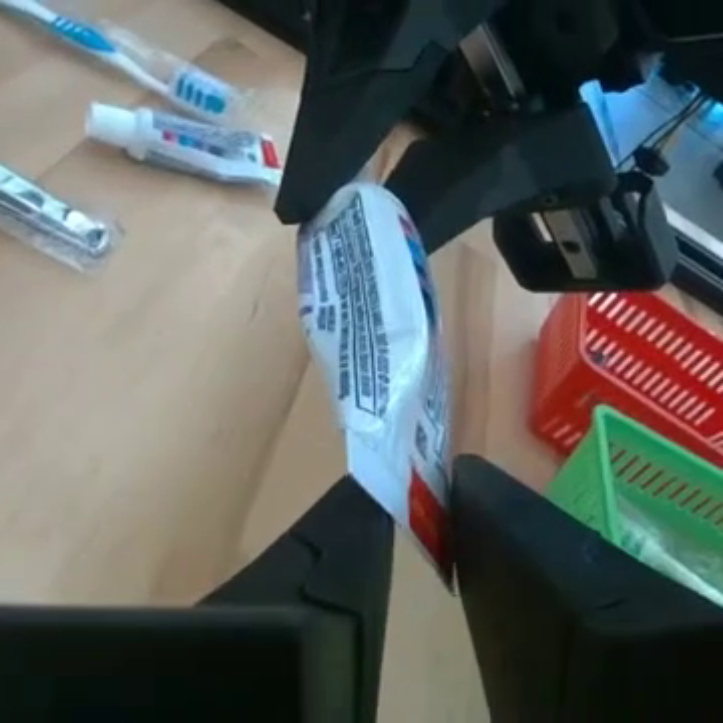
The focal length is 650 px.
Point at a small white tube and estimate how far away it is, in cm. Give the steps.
Location: (169, 141)
Endpoints: (178, 169), (189, 120)
Apparent size = sqrt((189 - 178)^2 + (169 - 120)^2) = 50 px
Actual size: about 2.5 cm
Depth = focal length * actual size / apparent size = 650 * 2.5 / 50 = 32.5 cm
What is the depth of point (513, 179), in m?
0.167
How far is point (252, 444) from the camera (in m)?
0.244
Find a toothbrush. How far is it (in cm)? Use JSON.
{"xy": [197, 91], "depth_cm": 35.4}
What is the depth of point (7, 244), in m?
0.247
